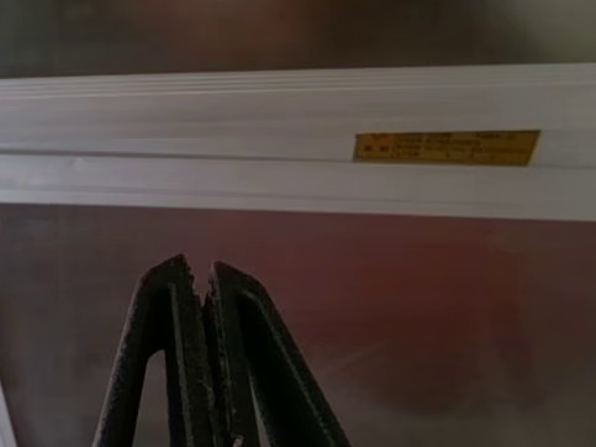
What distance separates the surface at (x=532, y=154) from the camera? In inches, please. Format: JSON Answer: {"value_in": 17.4}
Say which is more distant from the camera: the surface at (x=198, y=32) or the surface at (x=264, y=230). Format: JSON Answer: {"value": "surface at (x=264, y=230)"}
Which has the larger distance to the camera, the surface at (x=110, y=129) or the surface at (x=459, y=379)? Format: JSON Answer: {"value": "surface at (x=459, y=379)"}
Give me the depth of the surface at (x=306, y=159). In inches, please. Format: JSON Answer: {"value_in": 17.4}
